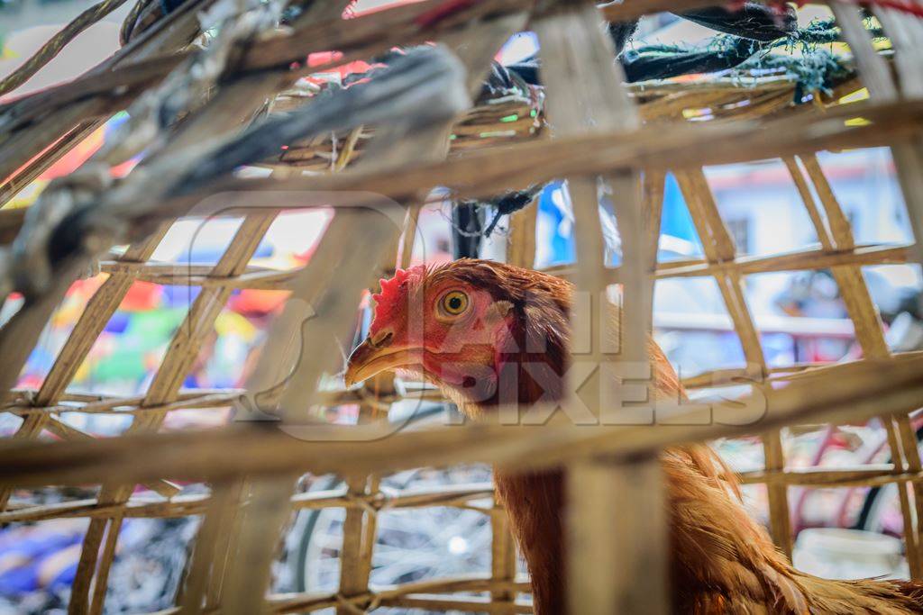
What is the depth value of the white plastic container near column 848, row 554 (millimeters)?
about 1960 mm

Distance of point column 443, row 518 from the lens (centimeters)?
about 227 cm

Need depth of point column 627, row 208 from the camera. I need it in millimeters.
about 528 mm

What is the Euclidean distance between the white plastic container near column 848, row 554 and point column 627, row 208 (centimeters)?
about 178 cm

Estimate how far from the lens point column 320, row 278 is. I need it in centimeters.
about 52 cm

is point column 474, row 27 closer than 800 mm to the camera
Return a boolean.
true

